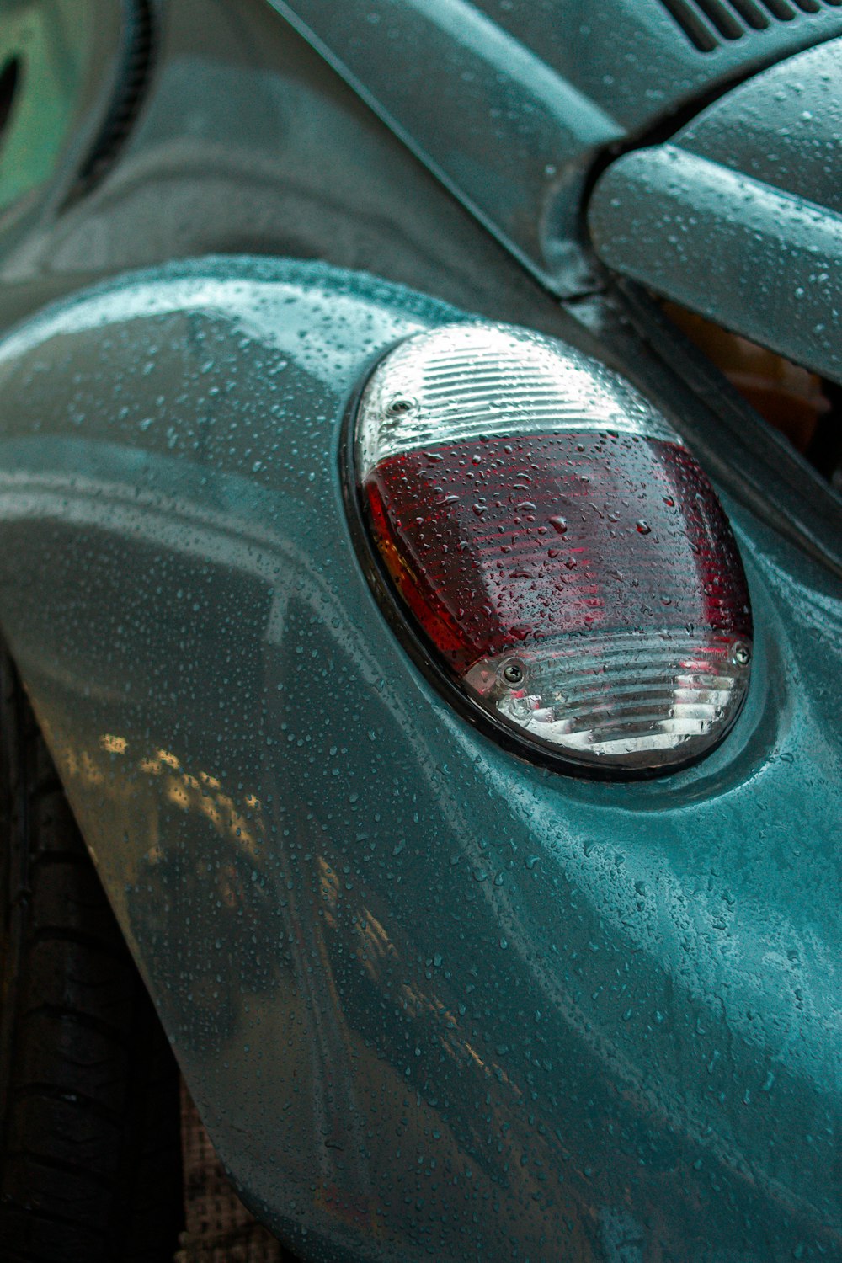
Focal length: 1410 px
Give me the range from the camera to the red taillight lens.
610mm.

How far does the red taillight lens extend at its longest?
Somewhere around 220mm.

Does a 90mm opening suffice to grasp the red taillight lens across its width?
no

